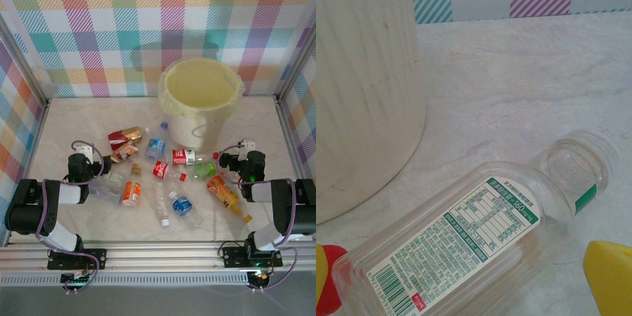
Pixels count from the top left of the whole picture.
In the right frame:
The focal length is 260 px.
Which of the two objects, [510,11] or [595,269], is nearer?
[595,269]

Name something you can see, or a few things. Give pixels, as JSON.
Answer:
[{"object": "clear green-labelled bottle", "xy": [467, 244]}]

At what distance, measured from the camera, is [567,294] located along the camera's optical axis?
14.8 cm

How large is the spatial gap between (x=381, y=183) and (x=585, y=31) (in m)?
0.322

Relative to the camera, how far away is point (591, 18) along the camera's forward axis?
0.370 m

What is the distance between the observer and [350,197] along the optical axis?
0.571 ft

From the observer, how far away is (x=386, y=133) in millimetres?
177

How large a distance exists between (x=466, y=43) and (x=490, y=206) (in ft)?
0.915

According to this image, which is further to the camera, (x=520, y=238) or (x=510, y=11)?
(x=510, y=11)

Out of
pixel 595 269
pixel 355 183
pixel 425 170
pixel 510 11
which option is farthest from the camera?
pixel 510 11

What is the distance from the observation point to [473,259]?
0.102m

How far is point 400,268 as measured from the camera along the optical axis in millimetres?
100

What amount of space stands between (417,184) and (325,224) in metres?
0.072

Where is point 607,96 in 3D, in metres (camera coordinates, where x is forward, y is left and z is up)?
(0.259, -0.128, 0.058)

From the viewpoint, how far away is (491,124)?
0.779 feet

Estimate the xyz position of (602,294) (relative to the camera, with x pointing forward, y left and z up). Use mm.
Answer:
(88, -42, -45)

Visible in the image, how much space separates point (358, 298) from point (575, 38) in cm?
35.9

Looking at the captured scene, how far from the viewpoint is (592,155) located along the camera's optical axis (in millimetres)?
157
